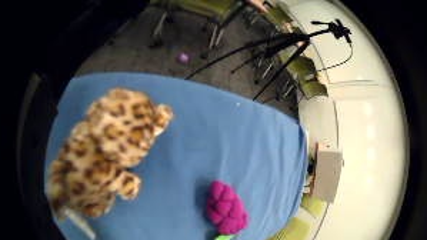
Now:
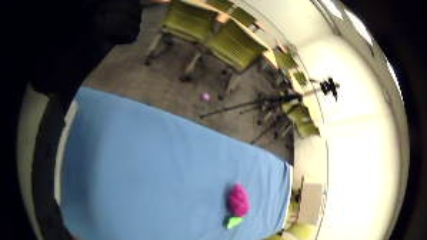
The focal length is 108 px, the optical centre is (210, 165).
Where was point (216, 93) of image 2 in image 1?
[197, 53]
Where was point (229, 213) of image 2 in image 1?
[212, 228]
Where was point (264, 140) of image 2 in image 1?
[265, 101]
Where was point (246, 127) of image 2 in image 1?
[242, 88]
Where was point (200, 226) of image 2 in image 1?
out of view
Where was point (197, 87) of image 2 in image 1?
[172, 51]
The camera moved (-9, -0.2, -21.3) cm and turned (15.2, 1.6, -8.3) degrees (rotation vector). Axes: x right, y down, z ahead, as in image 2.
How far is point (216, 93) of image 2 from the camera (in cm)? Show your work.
In image 1: (197, 53)
Lens distortion: too large to triangulate
Depth by eye ≈ 131.9 cm
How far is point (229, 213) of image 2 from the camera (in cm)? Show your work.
In image 1: (212, 228)
Lens distortion: too large to triangulate
Depth by eye ≈ 37.1 cm
